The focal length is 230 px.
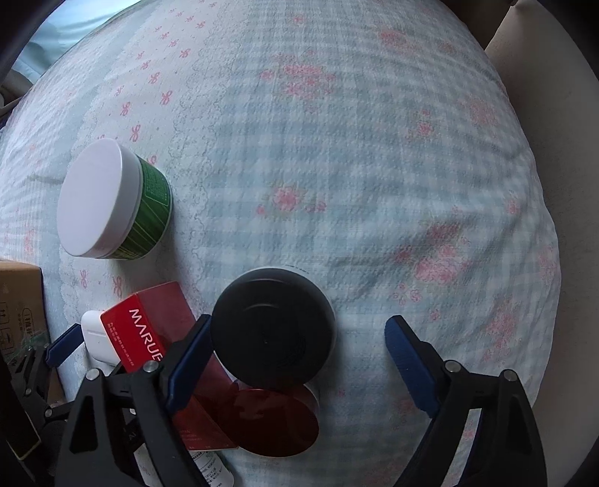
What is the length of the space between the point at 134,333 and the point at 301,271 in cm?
9.7

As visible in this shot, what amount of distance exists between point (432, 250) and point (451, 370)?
7.8cm

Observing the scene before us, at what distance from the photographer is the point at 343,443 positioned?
0.121m

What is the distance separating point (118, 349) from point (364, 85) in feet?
0.766

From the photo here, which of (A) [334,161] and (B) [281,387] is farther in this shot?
(A) [334,161]

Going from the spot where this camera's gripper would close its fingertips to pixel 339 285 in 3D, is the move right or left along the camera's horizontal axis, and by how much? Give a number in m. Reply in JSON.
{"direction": "right", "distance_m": 0.021}

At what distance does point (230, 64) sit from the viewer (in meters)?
0.128

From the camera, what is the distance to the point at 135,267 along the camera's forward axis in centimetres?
12.9

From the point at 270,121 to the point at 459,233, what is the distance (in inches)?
5.55

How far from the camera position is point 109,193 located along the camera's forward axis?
0.258 feet

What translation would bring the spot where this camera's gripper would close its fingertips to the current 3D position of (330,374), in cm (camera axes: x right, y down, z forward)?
(1.7, 3.3, -0.6)

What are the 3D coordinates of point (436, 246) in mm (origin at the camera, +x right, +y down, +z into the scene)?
(83, -6, 122)

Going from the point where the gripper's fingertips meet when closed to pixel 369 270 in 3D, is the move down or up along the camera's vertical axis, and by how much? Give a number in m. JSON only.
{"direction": "up", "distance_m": 0.029}

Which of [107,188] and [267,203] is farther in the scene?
[267,203]

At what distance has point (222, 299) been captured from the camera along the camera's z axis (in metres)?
0.085

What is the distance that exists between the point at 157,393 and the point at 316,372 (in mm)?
61

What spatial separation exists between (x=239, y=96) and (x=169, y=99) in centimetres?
6.3

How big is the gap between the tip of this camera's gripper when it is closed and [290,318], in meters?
0.051

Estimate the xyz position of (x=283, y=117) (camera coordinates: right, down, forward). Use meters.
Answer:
(-0.010, -0.089, 0.127)

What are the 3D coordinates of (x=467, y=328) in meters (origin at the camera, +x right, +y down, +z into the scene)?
(0.115, 0.049, 0.121)

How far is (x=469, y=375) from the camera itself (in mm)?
59

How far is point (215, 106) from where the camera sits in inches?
5.04

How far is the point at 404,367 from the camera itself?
0.284ft

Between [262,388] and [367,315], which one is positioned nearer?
[262,388]

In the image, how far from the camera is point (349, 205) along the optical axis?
0.410ft
